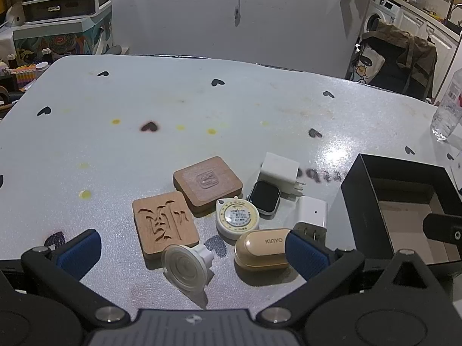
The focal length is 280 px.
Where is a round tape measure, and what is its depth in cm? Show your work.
Pixel: (236, 215)
Endpoints: (216, 219), (259, 219)
Size in the image = 259 - 216 = 43 px
Actual size ≈ 5.1 cm
Distance = focal length × actual size / size in the image = 280 × 5.1 / 43 = 33.2 cm
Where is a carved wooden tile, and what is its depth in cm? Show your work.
Pixel: (163, 217)
Endpoints: (137, 230), (191, 214)
Size in the image = √((191 - 137)² + (230 - 214)²) = 56 px
Actual size ≈ 6.4 cm
Distance = focal length × actual size / size in the image = 280 × 6.4 / 56 = 32.0 cm
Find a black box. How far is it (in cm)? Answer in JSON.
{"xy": [389, 197], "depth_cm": 36.4}
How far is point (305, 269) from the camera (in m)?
0.114
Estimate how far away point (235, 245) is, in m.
0.314
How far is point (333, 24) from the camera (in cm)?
101.5
